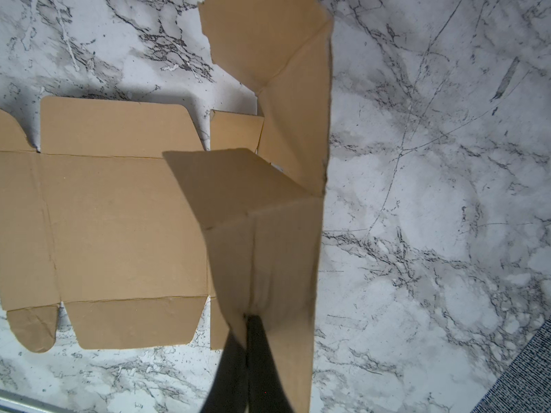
| point [510, 13] depth | 26.9 centimetres |
| point [20, 224] depth | 18.7 centimetres |
| point [31, 296] depth | 20.5 centimetres |
